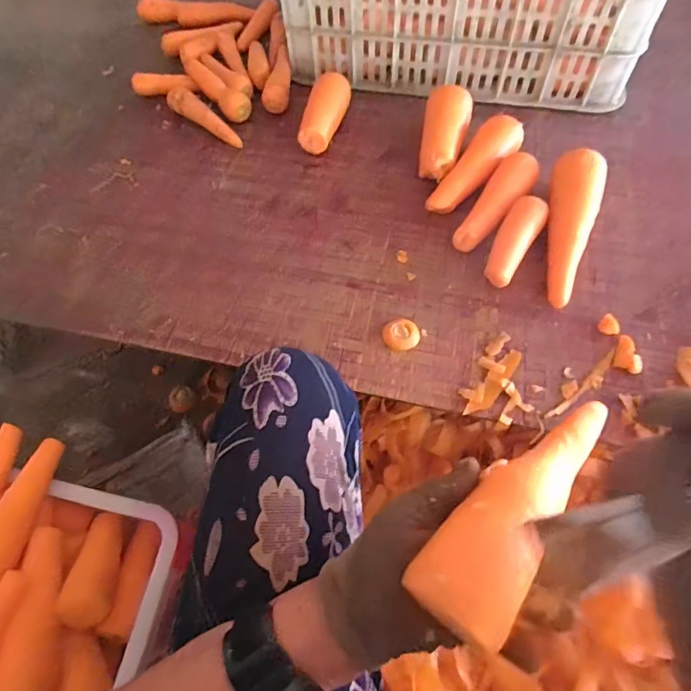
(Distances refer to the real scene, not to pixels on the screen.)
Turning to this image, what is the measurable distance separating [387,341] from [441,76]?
437 millimetres

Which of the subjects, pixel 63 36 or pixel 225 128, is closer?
pixel 225 128

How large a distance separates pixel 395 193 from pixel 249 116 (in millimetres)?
256

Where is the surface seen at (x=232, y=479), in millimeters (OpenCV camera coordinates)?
(-84, 100, 350)

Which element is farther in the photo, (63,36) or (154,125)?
(63,36)

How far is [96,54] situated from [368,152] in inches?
20.37

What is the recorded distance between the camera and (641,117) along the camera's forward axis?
0.67m

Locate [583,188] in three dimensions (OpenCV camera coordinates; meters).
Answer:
(0.271, -0.179, 0.535)

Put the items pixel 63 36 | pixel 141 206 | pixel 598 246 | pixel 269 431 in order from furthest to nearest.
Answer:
pixel 63 36 > pixel 141 206 > pixel 598 246 > pixel 269 431

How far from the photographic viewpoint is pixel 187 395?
869 millimetres

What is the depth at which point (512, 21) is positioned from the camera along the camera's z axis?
609 millimetres

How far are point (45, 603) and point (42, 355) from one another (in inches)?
23.35

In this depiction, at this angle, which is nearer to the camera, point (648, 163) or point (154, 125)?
point (648, 163)

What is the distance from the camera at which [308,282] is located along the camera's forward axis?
54.9cm

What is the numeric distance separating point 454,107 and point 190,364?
0.61 metres

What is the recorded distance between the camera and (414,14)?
24.80 inches

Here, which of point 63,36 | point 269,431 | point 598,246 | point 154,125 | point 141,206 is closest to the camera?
point 269,431

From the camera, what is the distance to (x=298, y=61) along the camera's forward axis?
704 millimetres

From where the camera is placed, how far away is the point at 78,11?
85.8 centimetres

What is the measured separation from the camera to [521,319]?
20.08 inches

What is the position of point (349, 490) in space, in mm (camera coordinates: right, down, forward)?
(3, 117, 381)

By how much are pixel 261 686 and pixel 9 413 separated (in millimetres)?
823

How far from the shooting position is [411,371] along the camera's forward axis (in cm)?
48.5
